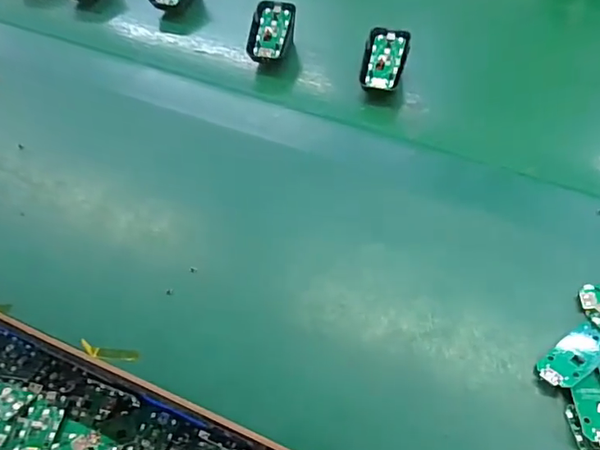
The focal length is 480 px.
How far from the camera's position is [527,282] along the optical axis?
0.370 metres

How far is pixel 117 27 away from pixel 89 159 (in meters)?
0.236

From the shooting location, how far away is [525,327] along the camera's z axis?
0.350m

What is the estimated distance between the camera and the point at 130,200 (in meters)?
0.460

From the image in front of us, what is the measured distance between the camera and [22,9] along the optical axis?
27.44 inches

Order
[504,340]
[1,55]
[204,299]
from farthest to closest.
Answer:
[1,55], [204,299], [504,340]

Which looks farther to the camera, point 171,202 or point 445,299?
point 171,202

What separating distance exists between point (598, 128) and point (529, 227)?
1.351 ft

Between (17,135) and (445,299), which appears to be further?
(17,135)

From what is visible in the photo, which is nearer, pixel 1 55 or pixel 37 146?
pixel 37 146

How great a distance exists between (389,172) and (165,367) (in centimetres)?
26.2

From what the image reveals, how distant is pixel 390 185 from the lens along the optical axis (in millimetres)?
447

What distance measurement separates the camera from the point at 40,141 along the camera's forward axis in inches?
19.93

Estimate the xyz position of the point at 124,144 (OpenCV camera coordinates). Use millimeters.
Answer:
(-167, -75, 488)

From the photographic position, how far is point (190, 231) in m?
0.432

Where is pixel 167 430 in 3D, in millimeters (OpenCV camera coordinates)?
(-124, 193, 437)

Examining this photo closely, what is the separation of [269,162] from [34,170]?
0.225 meters

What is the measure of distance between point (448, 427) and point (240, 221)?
244 millimetres

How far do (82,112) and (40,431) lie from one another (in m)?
0.310

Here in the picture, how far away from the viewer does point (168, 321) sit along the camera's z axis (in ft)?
1.270

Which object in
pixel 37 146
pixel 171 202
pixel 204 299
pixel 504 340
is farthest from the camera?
pixel 37 146

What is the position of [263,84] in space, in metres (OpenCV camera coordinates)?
(-0.037, -0.147, 0.540)

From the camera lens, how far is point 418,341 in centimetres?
35.3
